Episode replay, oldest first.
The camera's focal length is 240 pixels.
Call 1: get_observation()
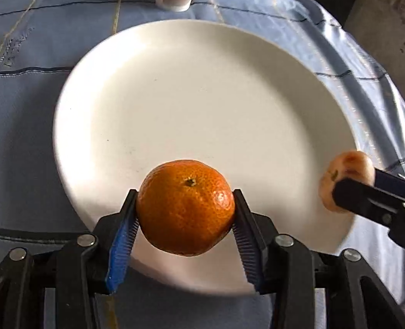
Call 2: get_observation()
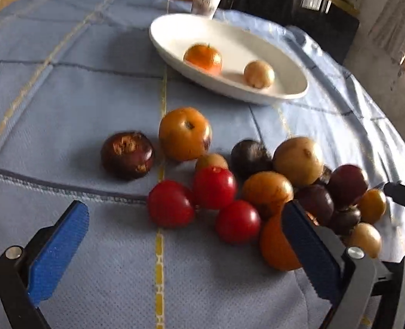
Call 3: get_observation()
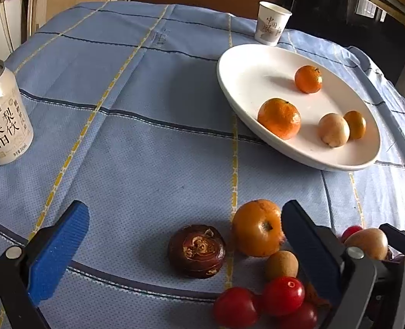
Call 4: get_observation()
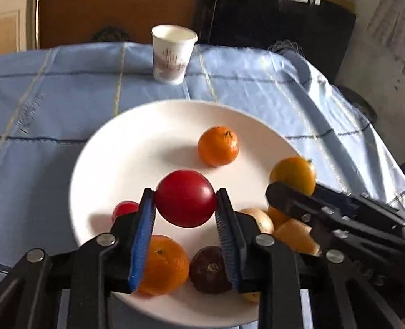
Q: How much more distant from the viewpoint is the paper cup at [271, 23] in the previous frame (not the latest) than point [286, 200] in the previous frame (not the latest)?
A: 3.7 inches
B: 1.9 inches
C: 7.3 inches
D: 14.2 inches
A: C
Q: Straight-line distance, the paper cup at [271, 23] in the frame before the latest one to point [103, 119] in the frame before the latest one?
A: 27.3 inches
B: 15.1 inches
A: B
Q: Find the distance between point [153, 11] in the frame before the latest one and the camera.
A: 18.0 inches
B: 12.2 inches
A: A
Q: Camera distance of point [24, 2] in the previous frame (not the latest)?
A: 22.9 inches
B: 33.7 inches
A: B
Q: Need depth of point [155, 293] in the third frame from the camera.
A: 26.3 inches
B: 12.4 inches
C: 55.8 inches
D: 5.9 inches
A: D
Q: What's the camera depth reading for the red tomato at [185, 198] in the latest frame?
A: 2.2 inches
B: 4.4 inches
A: B
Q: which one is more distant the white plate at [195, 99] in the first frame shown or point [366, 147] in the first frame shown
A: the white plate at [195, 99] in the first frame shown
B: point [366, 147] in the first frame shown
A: B
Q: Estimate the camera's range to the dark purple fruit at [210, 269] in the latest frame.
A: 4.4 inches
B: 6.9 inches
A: B
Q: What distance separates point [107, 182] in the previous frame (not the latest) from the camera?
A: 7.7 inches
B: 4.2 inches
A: A
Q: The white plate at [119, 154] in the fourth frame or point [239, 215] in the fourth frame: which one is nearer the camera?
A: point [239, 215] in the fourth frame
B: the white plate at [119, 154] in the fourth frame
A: A
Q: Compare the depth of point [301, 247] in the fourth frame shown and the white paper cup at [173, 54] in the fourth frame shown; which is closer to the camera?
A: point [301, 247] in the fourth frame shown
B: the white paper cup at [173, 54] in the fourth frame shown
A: A
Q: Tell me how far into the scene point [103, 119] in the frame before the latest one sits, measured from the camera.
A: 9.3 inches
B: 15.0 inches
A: A
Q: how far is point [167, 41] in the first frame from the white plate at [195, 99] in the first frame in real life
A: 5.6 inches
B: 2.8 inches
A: B
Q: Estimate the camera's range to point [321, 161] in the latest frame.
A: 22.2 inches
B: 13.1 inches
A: B
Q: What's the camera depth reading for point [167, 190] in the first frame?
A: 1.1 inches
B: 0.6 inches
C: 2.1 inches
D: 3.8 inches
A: D
